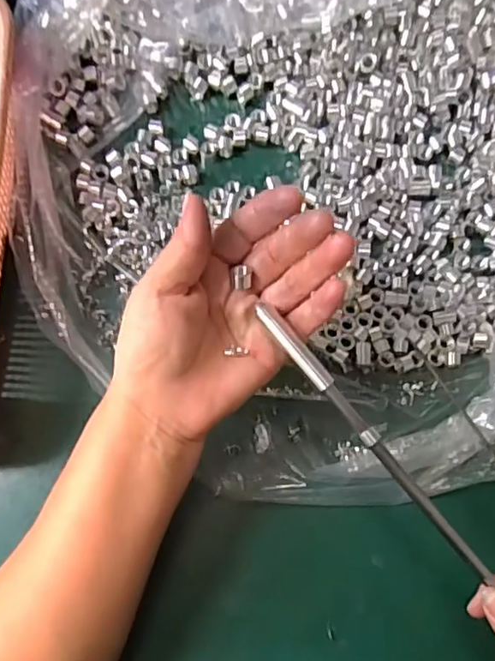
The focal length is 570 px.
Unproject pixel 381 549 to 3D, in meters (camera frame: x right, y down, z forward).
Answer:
(0.092, 0.152, 0.366)

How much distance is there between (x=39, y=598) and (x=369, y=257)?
311 millimetres

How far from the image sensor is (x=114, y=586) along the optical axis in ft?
0.969

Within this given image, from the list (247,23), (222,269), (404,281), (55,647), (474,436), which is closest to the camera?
(55,647)

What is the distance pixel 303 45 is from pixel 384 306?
200 mm

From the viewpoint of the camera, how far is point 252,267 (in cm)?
33.8

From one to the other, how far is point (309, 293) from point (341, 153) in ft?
0.534

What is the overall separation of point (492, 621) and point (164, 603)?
0.205 meters

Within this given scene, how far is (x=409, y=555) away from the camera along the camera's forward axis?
0.362 metres

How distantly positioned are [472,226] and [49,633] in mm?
388

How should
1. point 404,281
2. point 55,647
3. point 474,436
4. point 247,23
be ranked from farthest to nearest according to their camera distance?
point 247,23, point 404,281, point 474,436, point 55,647

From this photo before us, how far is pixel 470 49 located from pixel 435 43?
0.026 metres

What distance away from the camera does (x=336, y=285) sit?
1.050ft

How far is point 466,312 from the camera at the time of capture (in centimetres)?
41.2

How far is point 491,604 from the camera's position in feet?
0.995

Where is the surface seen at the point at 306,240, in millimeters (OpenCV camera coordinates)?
(31, -42, 319)

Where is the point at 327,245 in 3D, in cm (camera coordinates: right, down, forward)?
(4.2, -3.9, 31.3)

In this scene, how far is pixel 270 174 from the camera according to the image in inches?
17.92

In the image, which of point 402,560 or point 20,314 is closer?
point 402,560

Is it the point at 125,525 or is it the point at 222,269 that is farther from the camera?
the point at 222,269

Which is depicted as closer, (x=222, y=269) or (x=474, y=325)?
(x=222, y=269)

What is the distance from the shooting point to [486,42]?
0.451 m

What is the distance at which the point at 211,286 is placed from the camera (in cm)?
33.2
